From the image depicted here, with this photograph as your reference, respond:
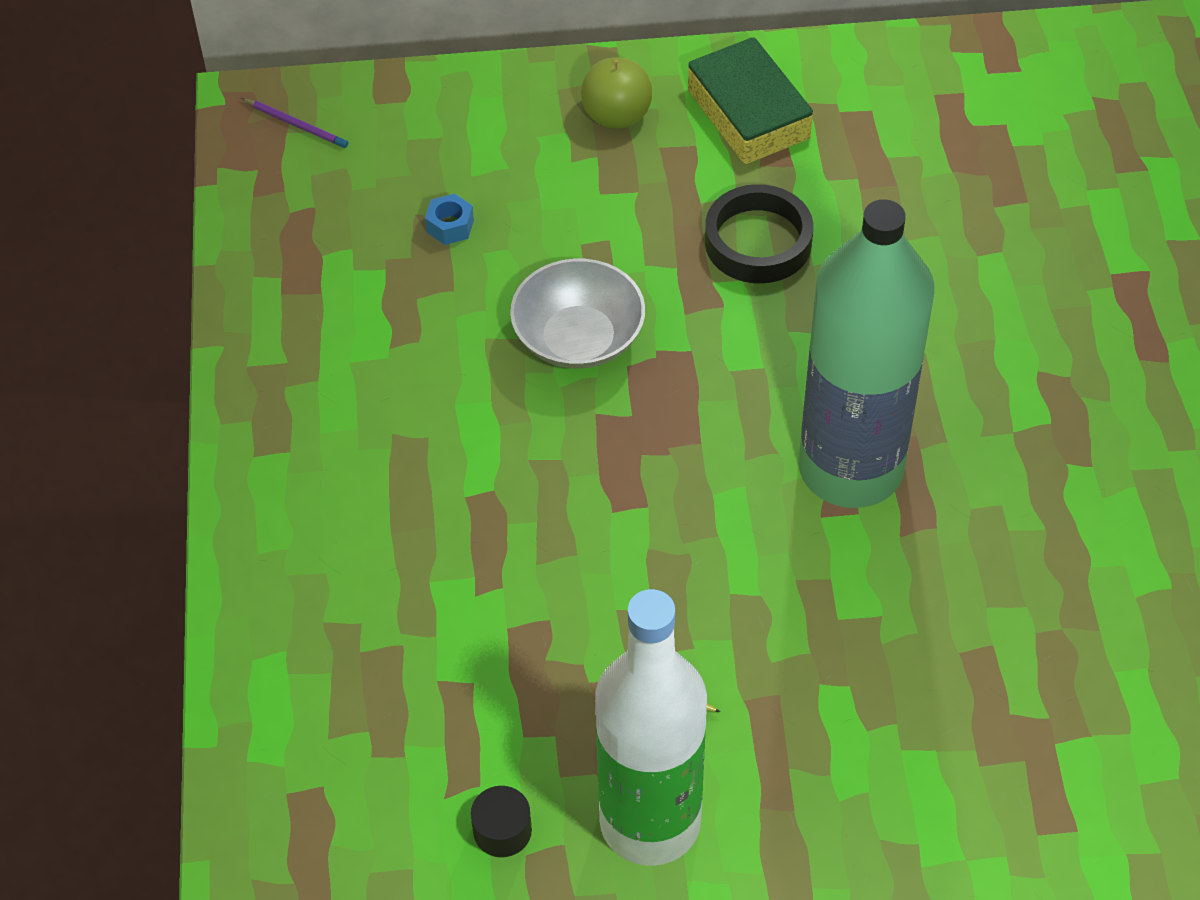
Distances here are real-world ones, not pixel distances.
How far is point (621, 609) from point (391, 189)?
0.496 m

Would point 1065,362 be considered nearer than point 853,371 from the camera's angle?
No

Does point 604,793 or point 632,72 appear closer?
point 604,793

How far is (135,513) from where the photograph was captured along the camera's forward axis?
2668mm

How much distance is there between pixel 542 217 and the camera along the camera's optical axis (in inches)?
78.87

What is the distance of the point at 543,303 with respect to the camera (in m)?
1.930

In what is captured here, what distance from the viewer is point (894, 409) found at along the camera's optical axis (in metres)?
1.713

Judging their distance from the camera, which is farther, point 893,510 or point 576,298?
point 576,298

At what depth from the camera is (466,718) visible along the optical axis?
5.603 feet

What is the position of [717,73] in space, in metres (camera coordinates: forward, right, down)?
(2.053, 0.109, -0.349)

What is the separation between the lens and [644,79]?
2.031 metres

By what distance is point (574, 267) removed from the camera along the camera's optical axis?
1930mm

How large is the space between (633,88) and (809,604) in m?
0.539

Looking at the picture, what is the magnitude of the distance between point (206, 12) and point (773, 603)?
2.931 feet

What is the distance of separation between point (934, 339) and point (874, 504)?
183 mm

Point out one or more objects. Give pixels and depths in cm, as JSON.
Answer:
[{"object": "bottle", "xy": [865, 362], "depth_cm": 165.7}]

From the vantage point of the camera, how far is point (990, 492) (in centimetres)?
182.2

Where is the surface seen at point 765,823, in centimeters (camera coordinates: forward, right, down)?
(165.3, 12.3, 27.9)
